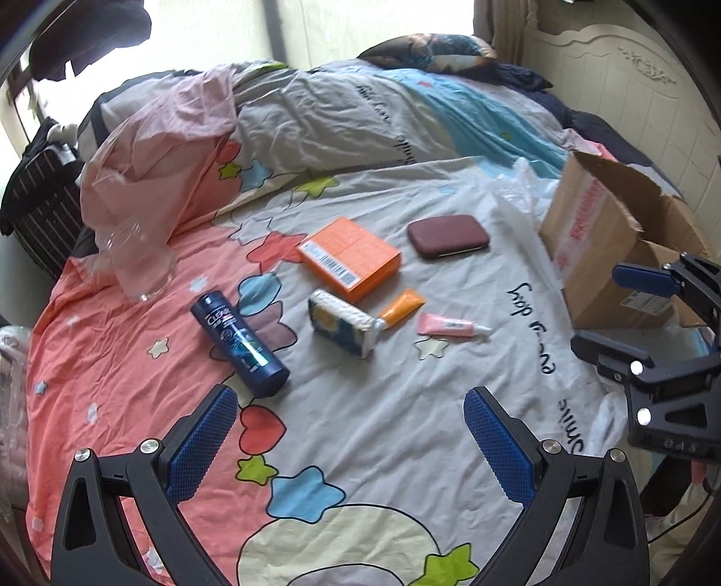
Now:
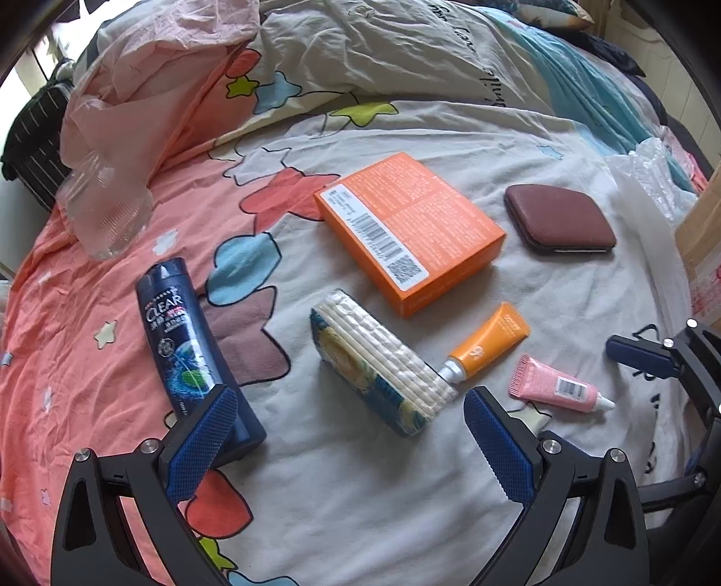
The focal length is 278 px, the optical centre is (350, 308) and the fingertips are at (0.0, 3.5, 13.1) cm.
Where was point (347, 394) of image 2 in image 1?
[330, 345]
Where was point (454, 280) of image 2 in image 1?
[375, 281]
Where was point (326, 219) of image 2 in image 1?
[304, 261]
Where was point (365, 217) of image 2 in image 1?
[325, 257]
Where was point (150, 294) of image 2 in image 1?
[202, 312]
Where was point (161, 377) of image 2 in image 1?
[223, 354]
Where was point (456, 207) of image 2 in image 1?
[372, 244]
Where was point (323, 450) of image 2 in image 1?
[322, 376]
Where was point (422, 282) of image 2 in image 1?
[357, 283]
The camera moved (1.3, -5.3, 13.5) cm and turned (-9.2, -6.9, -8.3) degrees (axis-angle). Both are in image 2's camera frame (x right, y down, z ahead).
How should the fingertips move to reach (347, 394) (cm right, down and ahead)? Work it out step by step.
Same point in image 1: (330, 345)
Lens distortion: small
Corrected for the turn = (330, 345) rotated by (9.2, 6.9, 8.3) degrees = (362, 299)
Shift in y = 299 - 394 = -95 px
Pixels from centre = 299 - 308 = -9 px
Depth = (focal length · move down - pixels from centre · move ahead) / shift = (278 · (-5.3) - (-9) · 13.5) / (-95) = (-1473.4 - (-121.5)) / (-95) = -1351.9 / (-95) = 14.2 cm
Right of the camera = (x - centre x) · depth / focal length = (347 - 350) · 14.2 / 278 = -0.2 cm
Down from the camera = (y - centre y) · depth / focal length = (394 - 308) · 14.2 / 278 = 4.4 cm
From the fingertips = (right, down, depth) - fingertips = (-0.2, 4.4, 14.2) - (0.0, 3.5, 13.1) = (-0.2, 0.9, 1.1) cm
Would closing now pinch that exact spot? maybe
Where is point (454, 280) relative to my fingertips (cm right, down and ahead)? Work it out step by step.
Same point in image 1: (375, 281)
Lens distortion: small
Corrected for the turn = (375, 281) rotated by (9.2, 6.9, 8.3) degrees = (418, 241)
Shift in y = 241 - 280 = -39 px
Pixels from centre = 241 - 308 = -67 px
Depth = (focal length · move down - pixels from centre · move ahead) / shift = (278 · (-5.3) - (-67) · 13.5) / (-39) = (-1473.4 - (-904.5)) / (-39) = -568.9 / (-39) = 14.6 cm
Right of the camera ≈ 5.7 cm
Down from the camera ≈ -1.6 cm
From the fingertips = (right, down, depth) - fingertips = (5.7, -1.6, 14.6) - (0.0, 3.5, 13.1) = (5.7, -5.1, 1.5) cm
Would closing now pinch that exact spot? no
